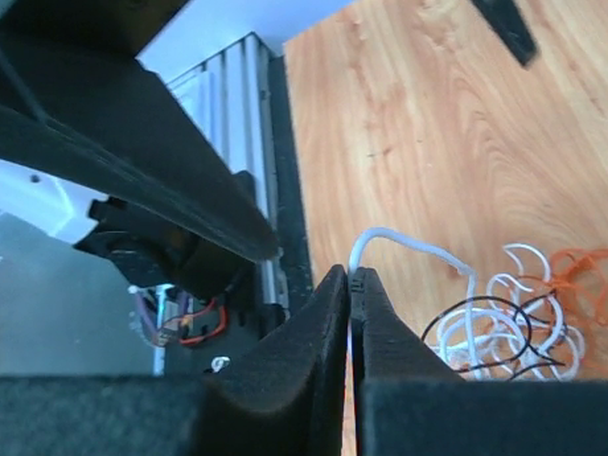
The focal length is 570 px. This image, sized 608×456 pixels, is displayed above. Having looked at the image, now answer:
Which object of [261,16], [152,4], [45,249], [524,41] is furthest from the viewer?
[45,249]

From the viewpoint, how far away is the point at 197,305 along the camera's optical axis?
0.51 m

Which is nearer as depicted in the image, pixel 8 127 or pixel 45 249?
pixel 8 127

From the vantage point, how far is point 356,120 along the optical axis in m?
0.52

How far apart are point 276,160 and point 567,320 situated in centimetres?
33.0

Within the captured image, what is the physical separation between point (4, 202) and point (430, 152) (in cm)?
30.1

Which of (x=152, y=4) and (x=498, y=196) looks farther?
(x=498, y=196)

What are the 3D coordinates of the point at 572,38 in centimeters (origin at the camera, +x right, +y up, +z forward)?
(21.2, 14.9, 41.8)

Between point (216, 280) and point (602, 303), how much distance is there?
0.971 ft

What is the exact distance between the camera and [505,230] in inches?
15.11

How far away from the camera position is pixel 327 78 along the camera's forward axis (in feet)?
1.86

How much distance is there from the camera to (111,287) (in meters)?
0.61

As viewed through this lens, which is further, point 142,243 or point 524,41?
point 142,243

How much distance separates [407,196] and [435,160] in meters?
0.04

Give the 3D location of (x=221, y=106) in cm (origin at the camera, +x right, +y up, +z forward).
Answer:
(-9.0, 13.7, 64.9)

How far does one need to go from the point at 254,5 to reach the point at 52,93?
0.56 meters

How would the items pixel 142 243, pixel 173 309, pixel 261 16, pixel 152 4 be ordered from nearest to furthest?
pixel 152 4, pixel 142 243, pixel 173 309, pixel 261 16

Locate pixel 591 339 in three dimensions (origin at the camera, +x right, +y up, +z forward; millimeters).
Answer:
(171, -66, 321)

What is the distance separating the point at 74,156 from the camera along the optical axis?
0.14m

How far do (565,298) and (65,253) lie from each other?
1.830 ft

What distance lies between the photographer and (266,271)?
49.7 cm

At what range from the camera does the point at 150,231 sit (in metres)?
0.41

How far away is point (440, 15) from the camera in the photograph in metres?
0.52
